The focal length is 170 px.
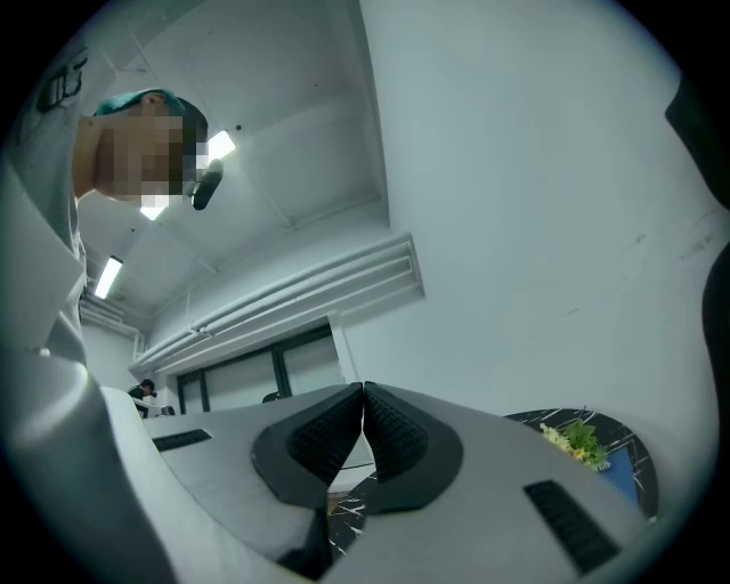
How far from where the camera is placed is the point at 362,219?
7.082ft

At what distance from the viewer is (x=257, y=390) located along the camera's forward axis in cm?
194.1

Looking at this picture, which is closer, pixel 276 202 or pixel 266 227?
pixel 276 202

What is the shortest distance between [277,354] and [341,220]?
1957 millimetres

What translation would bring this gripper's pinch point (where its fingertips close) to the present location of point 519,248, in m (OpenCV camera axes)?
(0.532, -0.217, 0.361)

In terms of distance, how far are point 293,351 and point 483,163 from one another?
7.915ft

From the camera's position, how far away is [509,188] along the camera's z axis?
40.5 cm

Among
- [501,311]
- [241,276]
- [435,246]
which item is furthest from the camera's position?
[241,276]

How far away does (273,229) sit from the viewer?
2.33 metres

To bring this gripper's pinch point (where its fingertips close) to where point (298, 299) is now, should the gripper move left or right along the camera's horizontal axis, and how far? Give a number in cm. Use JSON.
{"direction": "left", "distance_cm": 76.2}

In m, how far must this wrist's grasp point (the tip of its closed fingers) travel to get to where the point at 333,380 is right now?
2.04

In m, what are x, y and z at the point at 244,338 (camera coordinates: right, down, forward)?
(-1.574, 0.550, 1.937)

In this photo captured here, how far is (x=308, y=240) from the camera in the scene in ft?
7.11

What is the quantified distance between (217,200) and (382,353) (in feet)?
8.84

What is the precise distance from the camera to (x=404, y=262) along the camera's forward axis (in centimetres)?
187.7

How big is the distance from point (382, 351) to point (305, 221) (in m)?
2.02

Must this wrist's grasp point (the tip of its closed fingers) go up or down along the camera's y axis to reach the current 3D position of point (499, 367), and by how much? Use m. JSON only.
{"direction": "down", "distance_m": 0.352}

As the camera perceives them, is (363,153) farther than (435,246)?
Yes

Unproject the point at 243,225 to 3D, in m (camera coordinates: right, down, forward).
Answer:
(-1.749, -1.005, 2.063)

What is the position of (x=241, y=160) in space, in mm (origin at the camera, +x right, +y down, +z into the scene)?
(-1394, -1512, 1379)

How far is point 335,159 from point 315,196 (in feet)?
1.90

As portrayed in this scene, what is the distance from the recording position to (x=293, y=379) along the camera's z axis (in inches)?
77.19

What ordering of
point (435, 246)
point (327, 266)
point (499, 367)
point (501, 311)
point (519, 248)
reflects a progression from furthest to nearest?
point (327, 266), point (435, 246), point (499, 367), point (501, 311), point (519, 248)

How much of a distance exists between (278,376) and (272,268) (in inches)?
54.92

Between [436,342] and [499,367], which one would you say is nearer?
[499,367]

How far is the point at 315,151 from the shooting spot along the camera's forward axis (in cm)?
163.8

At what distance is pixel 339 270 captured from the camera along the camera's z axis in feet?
5.36
